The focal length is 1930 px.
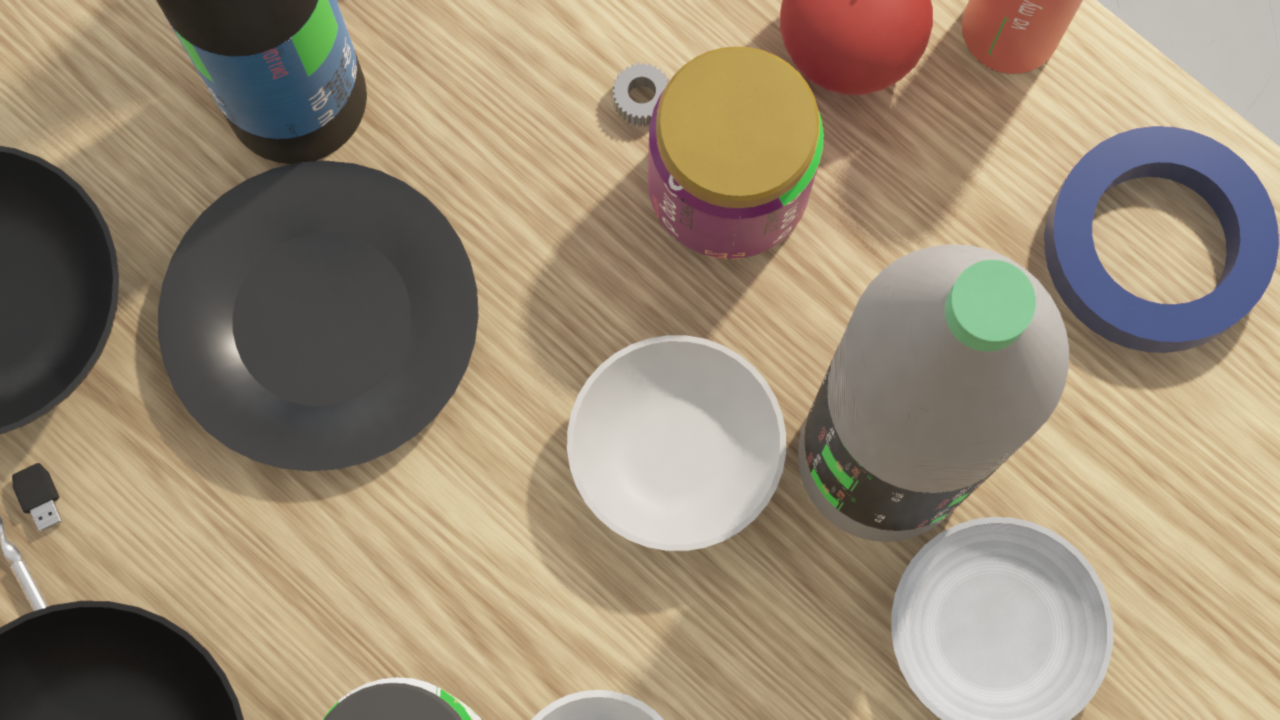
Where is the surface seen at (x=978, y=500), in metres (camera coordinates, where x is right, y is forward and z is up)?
(0.172, 0.983, -0.072)

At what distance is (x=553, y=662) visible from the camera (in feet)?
3.161

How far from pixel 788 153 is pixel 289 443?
0.290 m

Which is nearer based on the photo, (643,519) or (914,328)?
(914,328)

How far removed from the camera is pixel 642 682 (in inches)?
37.85

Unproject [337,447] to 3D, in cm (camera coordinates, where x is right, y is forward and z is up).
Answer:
(-15.3, 97.5, -4.4)

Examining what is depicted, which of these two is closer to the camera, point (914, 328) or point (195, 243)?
point (914, 328)

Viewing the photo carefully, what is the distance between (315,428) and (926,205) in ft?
1.112

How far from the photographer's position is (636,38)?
1.039 metres

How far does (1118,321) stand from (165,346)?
48.5 centimetres

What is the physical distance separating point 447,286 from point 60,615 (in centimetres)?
25.0

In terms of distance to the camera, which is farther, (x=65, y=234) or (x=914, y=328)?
(x=65, y=234)

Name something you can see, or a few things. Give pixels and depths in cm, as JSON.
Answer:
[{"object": "bottle", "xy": [931, 390], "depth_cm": 72.6}]

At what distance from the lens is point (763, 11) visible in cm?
104.3

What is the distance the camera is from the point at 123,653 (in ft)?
3.108

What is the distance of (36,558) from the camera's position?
3.197 feet

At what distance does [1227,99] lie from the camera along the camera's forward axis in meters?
1.741

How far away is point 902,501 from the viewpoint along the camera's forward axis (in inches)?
33.66
